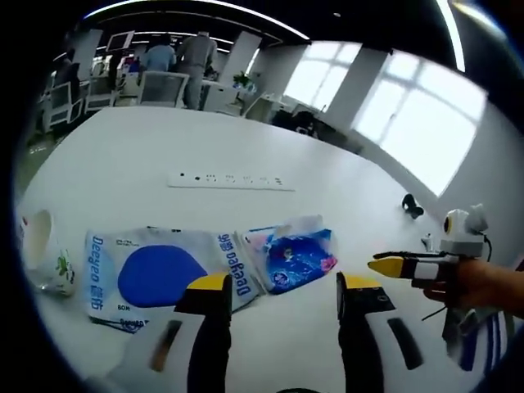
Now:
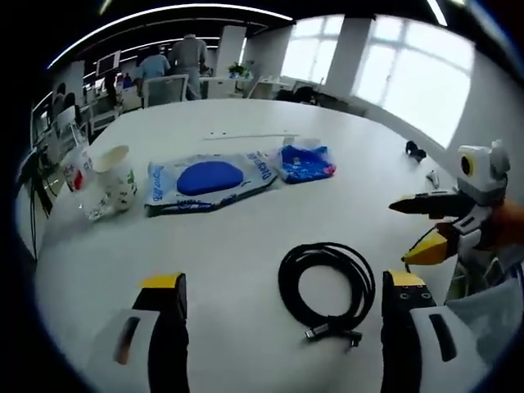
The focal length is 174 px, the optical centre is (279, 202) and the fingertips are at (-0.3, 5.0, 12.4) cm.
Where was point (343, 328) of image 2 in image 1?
out of view
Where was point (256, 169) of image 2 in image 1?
[229, 272]
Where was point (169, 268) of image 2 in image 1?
out of view
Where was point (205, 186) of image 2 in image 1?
[156, 297]
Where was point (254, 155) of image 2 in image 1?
[228, 241]
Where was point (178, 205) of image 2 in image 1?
[121, 324]
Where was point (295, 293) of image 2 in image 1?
out of view
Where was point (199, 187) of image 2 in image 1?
[147, 298]
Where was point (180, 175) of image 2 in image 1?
[123, 267]
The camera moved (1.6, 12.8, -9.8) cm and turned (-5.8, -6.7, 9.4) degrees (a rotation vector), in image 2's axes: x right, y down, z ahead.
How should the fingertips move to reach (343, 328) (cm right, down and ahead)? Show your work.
Match in image 1: out of view, so can't triangulate
Estimated depth ≈ 13.3 cm
Right of the camera ≈ 6.5 cm
Down from the camera ≈ 12.8 cm
Offset = (right, down, depth) − fingertips = (6.5, 12.8, 13.3) − (-0.3, 5.0, 12.4) = (6.8, 7.8, 0.9) cm
If I closed now, would that point be between the fingertips? no
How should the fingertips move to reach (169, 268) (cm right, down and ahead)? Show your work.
Match in image 1: out of view, so can't triangulate
Estimated depth ≈ 15.4 cm
Right of the camera ≈ -12.2 cm
Down from the camera ≈ 7.3 cm
Offset = (right, down, depth) − fingertips = (-12.2, 7.3, 15.4) − (-0.3, 5.0, 12.4) = (-11.9, 2.3, 3.0) cm
If I closed now, would that point be between the fingertips? no
